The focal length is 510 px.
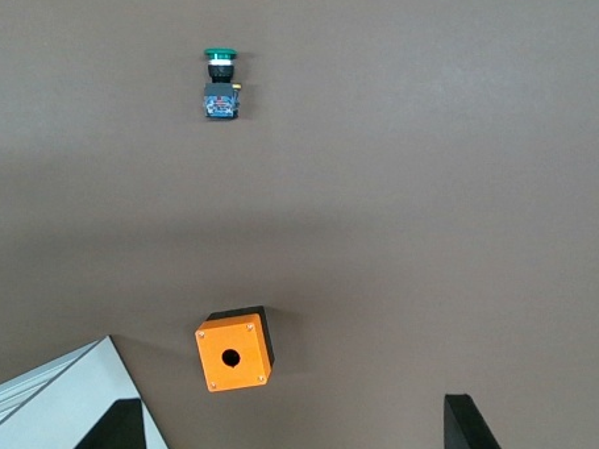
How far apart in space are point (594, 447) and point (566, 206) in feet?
1.044

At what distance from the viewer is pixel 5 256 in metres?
0.681

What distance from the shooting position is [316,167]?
61.6 centimetres

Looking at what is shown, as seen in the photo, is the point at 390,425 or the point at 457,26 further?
the point at 390,425

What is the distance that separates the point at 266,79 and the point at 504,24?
0.281 metres

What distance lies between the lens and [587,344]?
2.007 ft

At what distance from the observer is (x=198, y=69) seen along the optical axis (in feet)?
2.008

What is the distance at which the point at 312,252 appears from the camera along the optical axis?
0.634m

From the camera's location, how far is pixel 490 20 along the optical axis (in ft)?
1.848

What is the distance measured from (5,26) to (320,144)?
0.407 m

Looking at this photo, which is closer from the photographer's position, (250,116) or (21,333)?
(250,116)

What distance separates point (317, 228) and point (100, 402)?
32.6 cm

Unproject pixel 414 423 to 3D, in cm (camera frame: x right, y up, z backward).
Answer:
(14.9, -25.9, -65.6)

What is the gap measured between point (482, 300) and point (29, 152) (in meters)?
0.595

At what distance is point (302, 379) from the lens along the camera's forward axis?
2.179 feet

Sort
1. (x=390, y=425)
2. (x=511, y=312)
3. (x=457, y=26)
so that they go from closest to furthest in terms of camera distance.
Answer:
(x=457, y=26)
(x=511, y=312)
(x=390, y=425)

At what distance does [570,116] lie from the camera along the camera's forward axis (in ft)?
1.870

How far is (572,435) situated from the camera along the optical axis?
634mm

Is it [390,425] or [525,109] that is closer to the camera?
[525,109]

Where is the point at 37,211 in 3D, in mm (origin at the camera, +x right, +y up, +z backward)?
(-333, 17, -666)

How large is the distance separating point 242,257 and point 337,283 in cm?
12.3

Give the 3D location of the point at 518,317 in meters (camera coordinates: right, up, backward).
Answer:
(0.271, -0.116, -0.617)

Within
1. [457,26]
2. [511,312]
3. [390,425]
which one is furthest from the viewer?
[390,425]
